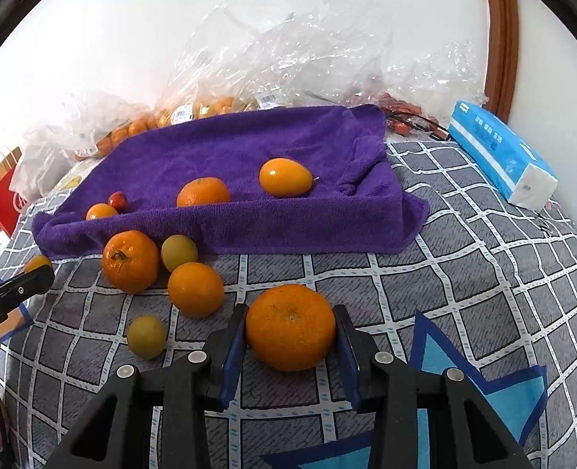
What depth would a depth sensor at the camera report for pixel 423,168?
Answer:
~23.0 cm.
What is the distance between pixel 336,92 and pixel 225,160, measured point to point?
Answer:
~19.4 cm.
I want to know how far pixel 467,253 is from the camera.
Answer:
~13.6 cm.
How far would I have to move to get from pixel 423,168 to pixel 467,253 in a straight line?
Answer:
~12.8 cm.
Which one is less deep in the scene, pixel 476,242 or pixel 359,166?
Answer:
Pixel 476,242.
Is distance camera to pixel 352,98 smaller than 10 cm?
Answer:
No.
